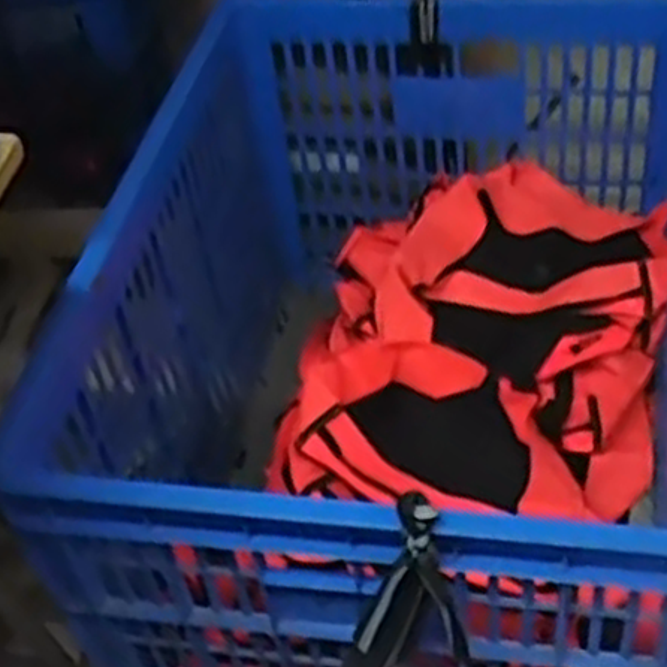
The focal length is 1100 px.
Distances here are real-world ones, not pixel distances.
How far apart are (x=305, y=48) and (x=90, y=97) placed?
0.431 m

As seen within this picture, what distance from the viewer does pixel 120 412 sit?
114.2 centimetres

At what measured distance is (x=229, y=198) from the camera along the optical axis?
1.430 metres

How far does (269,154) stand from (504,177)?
32.3 cm

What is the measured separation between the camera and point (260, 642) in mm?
1037

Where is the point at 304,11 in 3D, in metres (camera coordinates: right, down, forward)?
(-0.036, -0.402, 1.376)

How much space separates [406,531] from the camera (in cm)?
81.6

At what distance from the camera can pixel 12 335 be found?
5.388 feet

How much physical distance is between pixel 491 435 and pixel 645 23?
51.5 centimetres

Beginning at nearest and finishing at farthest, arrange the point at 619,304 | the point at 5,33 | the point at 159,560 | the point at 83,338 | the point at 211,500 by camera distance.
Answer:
the point at 211,500
the point at 159,560
the point at 83,338
the point at 619,304
the point at 5,33

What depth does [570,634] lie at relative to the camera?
0.932 m

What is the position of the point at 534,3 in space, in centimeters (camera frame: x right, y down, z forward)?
(24.0, -39.2, 130.5)

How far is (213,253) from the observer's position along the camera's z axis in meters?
1.373

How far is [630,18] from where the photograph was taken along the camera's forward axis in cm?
128.1

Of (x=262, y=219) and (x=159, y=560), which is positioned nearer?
(x=159, y=560)

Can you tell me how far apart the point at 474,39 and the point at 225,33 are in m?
0.314

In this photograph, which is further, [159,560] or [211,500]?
[159,560]

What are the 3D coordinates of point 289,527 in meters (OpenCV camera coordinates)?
(-0.035, 0.153, 0.863)

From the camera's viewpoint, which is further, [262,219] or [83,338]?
[262,219]

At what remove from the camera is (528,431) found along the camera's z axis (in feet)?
4.077

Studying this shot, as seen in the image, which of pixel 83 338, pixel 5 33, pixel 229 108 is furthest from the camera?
pixel 5 33

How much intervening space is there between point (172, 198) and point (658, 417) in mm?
645

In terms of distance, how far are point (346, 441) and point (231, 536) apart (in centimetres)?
27.5
